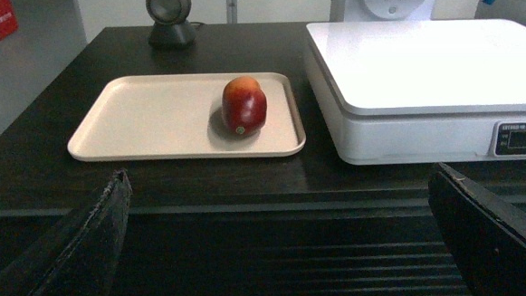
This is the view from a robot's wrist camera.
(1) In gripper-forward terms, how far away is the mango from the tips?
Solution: about 0.316 m
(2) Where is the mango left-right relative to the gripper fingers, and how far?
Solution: 0.006 m to the left
